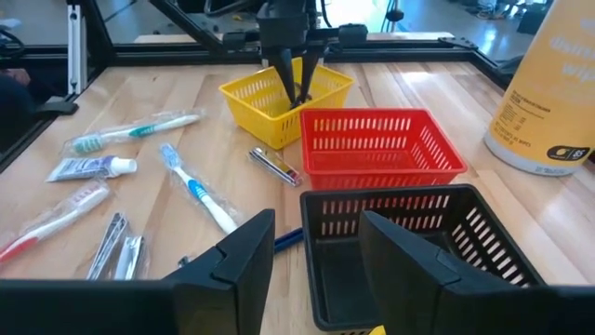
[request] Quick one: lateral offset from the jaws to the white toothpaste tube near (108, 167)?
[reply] 8.7in to the left
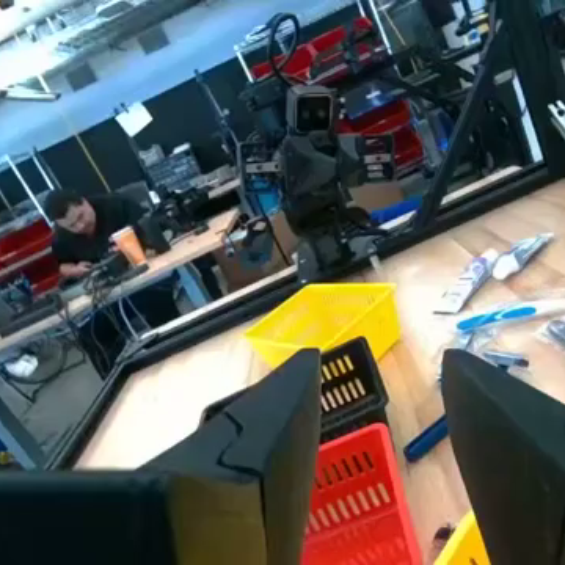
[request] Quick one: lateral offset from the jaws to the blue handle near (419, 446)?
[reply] 1.8in to the right
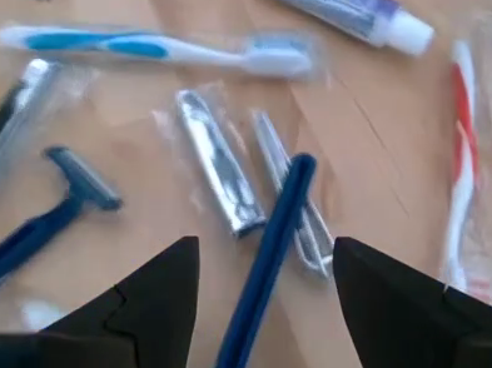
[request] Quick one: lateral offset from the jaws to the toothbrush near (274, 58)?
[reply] 0.4in to the right
